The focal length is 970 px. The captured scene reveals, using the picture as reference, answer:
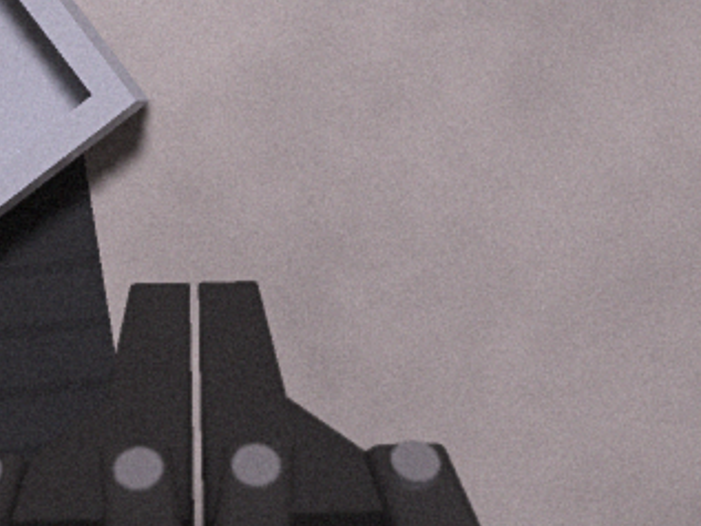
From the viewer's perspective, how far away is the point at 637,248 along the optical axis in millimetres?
262

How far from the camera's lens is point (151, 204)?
25.2 centimetres

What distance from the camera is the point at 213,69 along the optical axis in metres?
0.247

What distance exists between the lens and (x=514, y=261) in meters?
0.260

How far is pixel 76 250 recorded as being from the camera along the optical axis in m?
0.252

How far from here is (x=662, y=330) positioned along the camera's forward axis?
0.872ft

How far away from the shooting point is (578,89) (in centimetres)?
25.4

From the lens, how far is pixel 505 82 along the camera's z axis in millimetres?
252

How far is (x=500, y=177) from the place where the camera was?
25.6 centimetres
